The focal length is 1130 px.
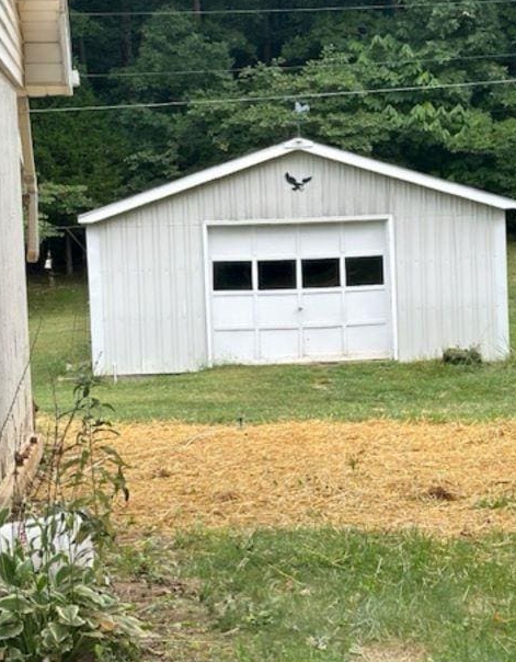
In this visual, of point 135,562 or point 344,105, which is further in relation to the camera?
point 344,105

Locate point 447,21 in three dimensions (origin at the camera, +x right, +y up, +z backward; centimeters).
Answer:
(552, 901, -3289)

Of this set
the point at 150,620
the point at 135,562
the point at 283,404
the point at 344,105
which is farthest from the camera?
the point at 344,105

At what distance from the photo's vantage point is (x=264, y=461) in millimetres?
7951

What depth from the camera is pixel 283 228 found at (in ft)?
54.2

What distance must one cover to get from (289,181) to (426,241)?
2.20 metres

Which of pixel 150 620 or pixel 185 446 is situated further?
pixel 185 446

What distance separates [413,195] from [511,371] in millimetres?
3110

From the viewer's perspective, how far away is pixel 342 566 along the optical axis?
5048mm

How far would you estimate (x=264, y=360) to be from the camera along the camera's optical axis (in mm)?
16511

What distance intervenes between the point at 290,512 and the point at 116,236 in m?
10.5

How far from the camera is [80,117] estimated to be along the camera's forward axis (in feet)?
109

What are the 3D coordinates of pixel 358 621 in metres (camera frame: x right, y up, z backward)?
(0.38, -1.09, -4.19)

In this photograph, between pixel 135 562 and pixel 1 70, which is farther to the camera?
pixel 1 70

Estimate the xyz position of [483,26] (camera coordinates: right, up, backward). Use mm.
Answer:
(6602, 8891, -33025)

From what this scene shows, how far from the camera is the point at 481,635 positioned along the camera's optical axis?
3991 millimetres

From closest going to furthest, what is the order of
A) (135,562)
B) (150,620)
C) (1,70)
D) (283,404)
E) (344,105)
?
(150,620) < (135,562) < (1,70) < (283,404) < (344,105)

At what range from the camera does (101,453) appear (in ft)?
27.4

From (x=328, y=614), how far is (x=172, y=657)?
2.30 ft

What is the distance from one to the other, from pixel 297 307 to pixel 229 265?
1.17m

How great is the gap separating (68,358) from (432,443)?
10.6 meters

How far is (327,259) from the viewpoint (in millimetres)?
16741

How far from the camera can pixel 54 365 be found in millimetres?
17528
